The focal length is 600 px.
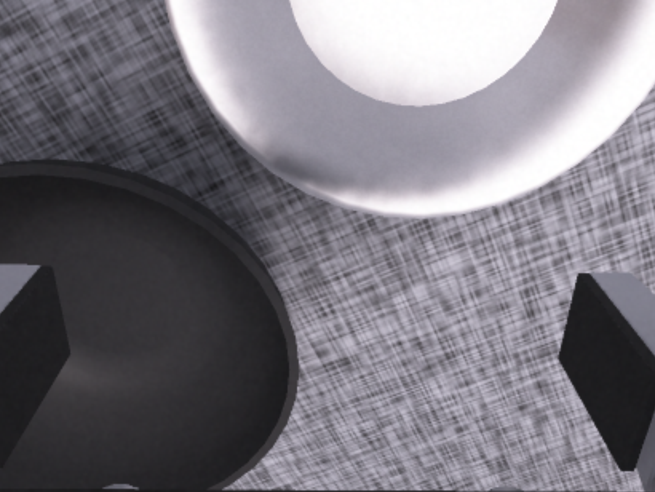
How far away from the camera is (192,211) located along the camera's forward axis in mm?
156

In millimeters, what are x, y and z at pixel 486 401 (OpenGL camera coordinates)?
(65, -64, -248)

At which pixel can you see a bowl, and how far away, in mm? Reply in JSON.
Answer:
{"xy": [133, 318], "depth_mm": 219}

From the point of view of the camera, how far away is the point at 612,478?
0.272m

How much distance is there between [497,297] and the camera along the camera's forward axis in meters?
0.224

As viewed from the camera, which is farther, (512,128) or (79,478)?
(79,478)

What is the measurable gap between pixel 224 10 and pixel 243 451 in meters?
0.141

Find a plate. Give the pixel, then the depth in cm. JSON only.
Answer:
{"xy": [427, 48], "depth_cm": 17.6}

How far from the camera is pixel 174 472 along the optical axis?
217 mm

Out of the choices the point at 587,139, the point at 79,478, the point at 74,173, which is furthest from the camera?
the point at 79,478

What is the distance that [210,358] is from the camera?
0.224 m

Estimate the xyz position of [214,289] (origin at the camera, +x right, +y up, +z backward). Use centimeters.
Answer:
(-4.0, -1.5, -21.3)

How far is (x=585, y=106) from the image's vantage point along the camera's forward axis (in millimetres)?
174

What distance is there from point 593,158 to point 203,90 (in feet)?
0.419

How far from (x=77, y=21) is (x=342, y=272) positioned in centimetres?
11.7

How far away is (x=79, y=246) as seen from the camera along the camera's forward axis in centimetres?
20.4

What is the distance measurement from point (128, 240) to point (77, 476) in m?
0.088

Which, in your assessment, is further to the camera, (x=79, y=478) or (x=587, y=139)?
(x=79, y=478)

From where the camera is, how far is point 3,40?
175 mm
